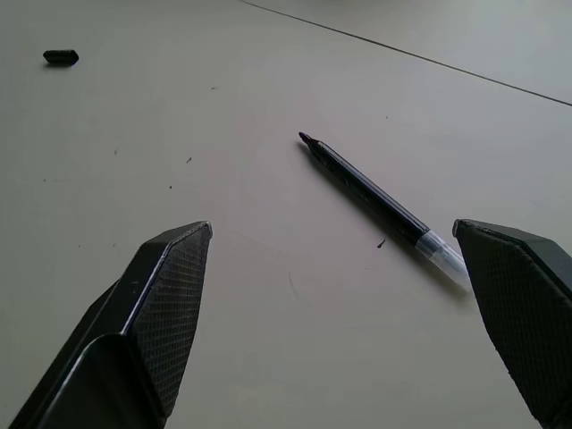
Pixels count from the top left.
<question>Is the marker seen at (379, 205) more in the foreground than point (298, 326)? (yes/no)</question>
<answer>no</answer>
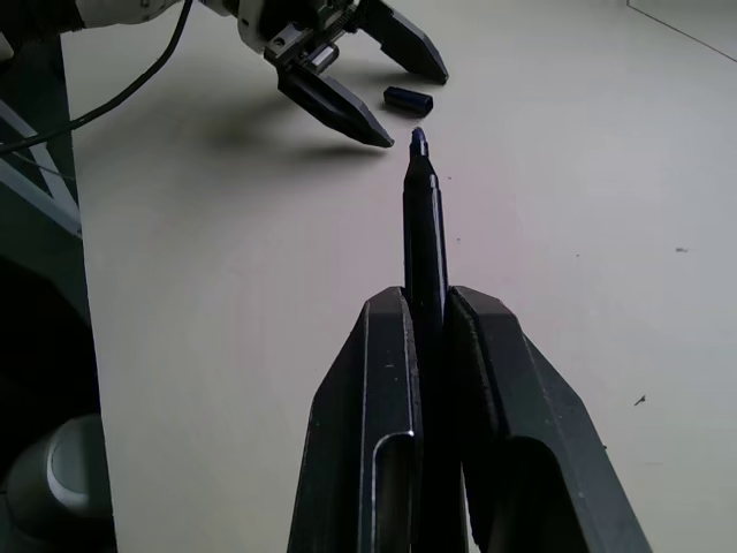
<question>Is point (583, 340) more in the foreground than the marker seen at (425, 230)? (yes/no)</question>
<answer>no</answer>
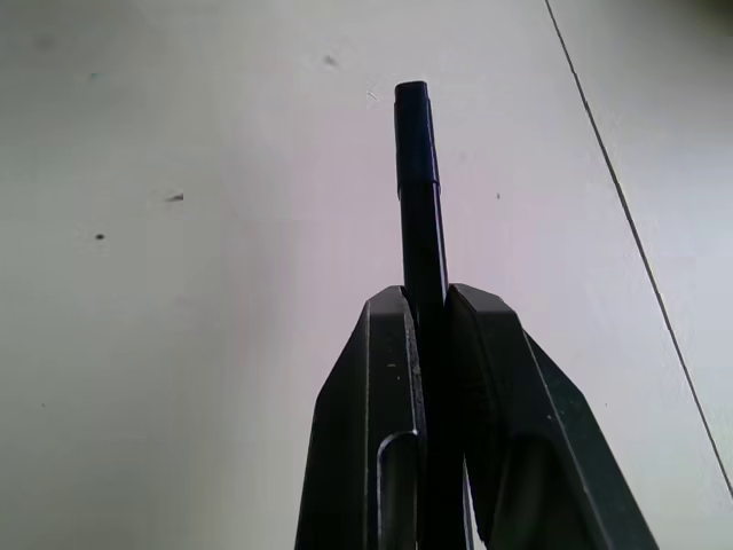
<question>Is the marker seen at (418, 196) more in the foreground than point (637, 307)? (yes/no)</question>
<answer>yes</answer>
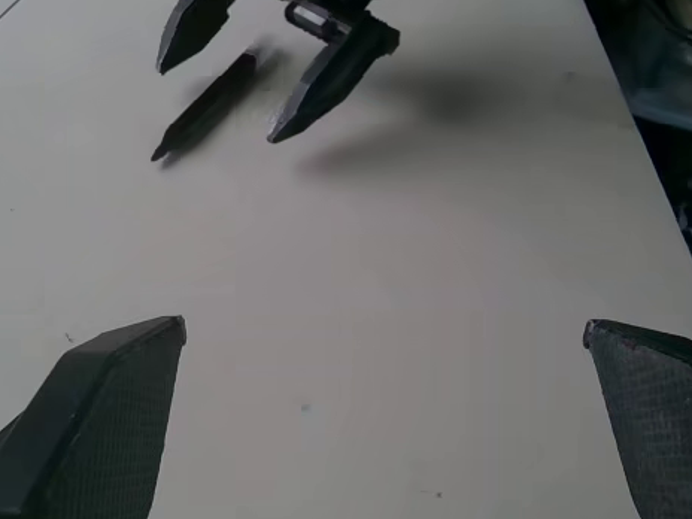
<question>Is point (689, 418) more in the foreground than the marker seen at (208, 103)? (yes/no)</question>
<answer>yes</answer>
